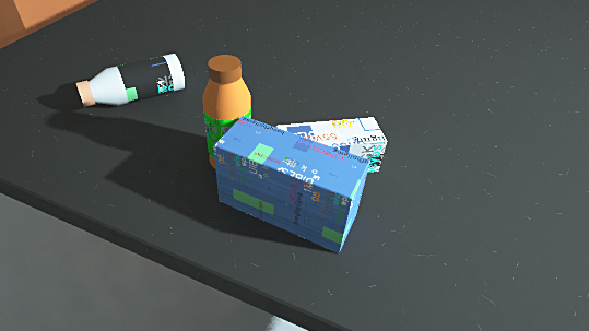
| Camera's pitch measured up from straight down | 45 degrees |
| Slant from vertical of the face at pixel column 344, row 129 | 90 degrees |
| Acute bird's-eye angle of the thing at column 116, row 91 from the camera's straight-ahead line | 55 degrees |
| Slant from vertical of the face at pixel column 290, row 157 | 90 degrees |
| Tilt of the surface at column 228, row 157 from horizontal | 89 degrees |
